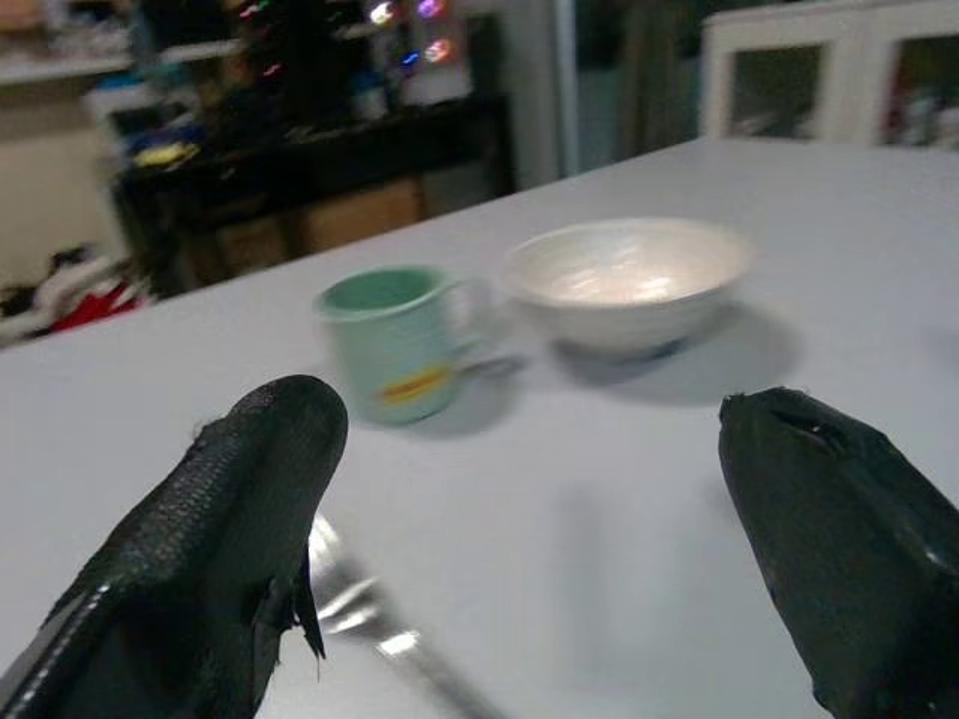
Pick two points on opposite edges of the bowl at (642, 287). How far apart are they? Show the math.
True size ≈ 13.2 cm
Edges: (510, 287), (731, 287)
Size in pixels = 731 - 510 = 221 px
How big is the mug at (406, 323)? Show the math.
True size ≈ 9.9 cm
Edges: (387, 267), (438, 411)
Size in pixels = sqrt((438 - 387)^2 + (411 - 267)^2) = 153 px
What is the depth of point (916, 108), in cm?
105.7
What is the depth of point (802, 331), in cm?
40.5
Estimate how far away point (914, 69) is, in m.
1.03
